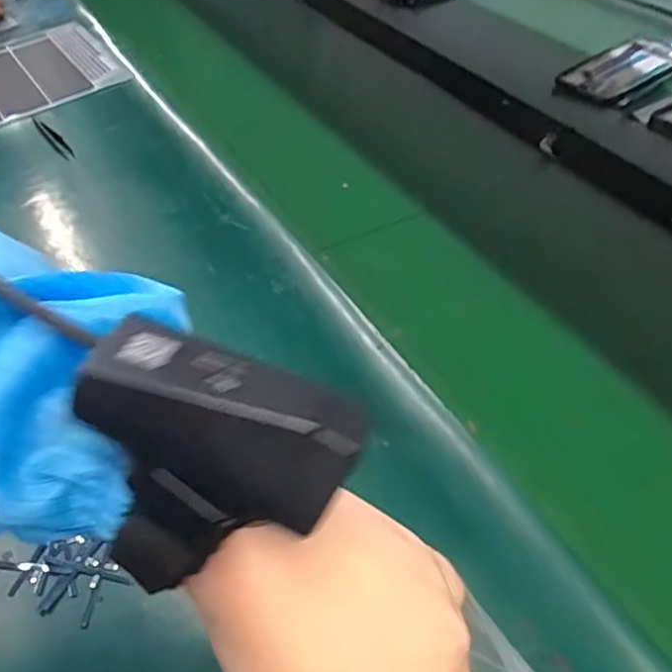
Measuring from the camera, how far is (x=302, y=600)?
0.178 m

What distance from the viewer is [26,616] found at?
331mm

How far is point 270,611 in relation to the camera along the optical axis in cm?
17.6

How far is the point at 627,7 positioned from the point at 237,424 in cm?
113.6

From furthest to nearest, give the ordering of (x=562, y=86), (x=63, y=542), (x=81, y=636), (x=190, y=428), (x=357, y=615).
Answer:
1. (x=562, y=86)
2. (x=63, y=542)
3. (x=81, y=636)
4. (x=357, y=615)
5. (x=190, y=428)

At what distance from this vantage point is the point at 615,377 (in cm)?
55.1

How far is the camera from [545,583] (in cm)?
34.0

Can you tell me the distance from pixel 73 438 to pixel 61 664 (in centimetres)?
23.7

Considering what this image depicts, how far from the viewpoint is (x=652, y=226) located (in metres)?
0.626

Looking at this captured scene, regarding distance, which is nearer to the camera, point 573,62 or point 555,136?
point 555,136

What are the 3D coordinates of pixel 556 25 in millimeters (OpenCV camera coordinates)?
(330, -470, 1120)

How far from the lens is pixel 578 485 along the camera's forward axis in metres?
0.525

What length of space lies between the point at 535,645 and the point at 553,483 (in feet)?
0.709

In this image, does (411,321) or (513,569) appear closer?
(513,569)

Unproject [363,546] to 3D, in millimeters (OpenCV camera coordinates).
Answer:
(8, 69, 197)

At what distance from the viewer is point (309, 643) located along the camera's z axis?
7.00 inches

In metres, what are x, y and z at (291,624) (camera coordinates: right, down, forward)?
(-0.014, 0.087, 0.177)

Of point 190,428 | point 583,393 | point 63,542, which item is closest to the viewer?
point 190,428

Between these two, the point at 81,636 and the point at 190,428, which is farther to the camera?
the point at 81,636

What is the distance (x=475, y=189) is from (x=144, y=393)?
65.9 centimetres

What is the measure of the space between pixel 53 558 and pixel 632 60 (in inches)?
33.39

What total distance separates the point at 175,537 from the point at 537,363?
0.444 meters

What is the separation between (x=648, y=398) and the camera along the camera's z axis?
0.546 metres
